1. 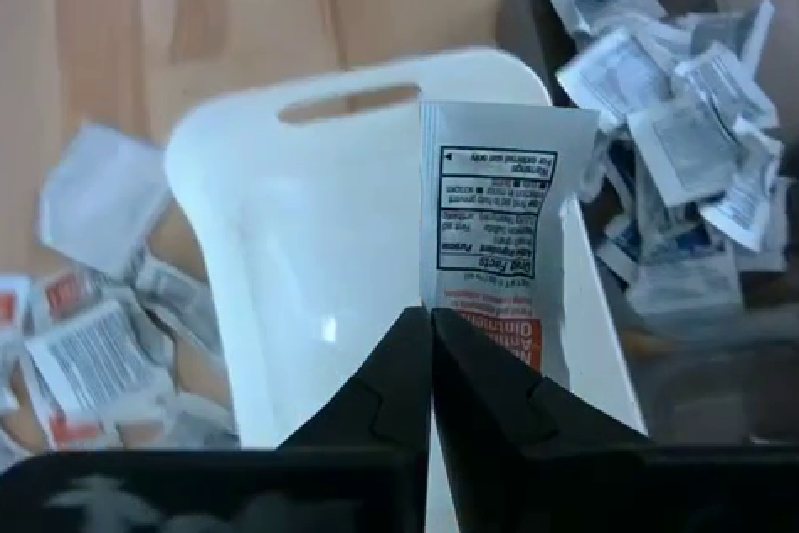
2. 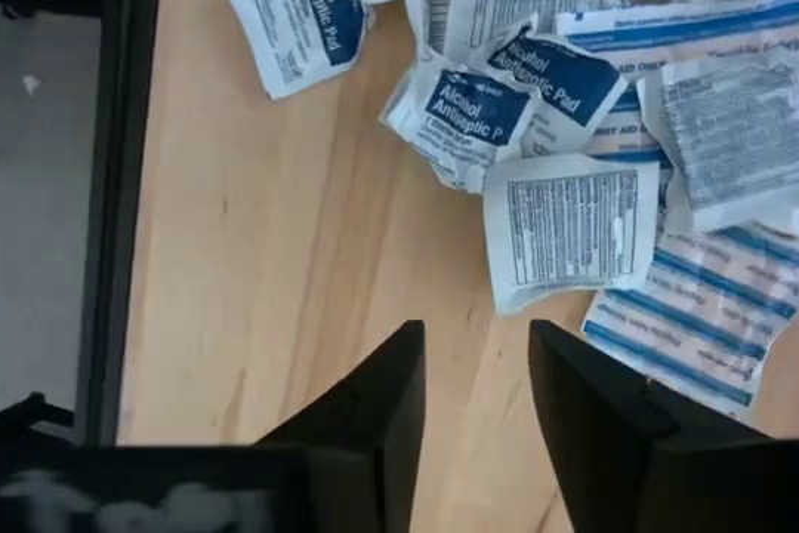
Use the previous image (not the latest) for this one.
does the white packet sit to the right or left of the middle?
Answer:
left
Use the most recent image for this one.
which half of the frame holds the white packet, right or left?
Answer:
right
